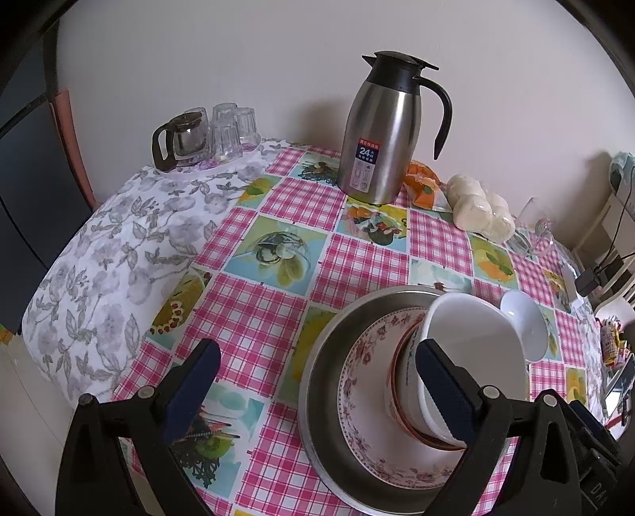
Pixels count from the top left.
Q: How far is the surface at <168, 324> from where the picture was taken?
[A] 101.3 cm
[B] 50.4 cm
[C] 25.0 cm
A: [C]
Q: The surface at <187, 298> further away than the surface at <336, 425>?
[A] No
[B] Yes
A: [B]
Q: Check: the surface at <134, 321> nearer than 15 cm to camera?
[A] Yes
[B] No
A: [B]
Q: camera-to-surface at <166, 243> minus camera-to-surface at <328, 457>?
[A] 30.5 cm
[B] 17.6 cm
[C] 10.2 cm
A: [B]
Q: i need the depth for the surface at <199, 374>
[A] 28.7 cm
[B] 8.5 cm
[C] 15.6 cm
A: [B]
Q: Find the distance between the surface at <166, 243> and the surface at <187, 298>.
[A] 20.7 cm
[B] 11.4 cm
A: [B]
